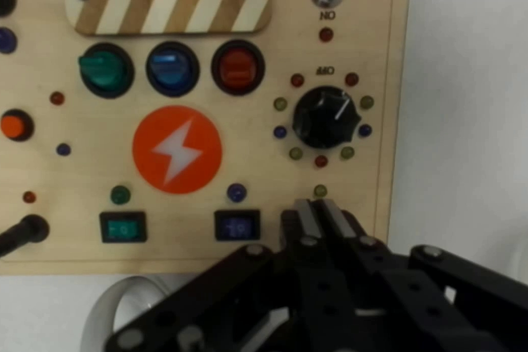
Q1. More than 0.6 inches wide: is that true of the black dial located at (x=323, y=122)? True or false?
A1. true

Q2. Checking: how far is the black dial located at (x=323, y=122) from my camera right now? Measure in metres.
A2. Roughly 0.148 metres from the viewpoint.

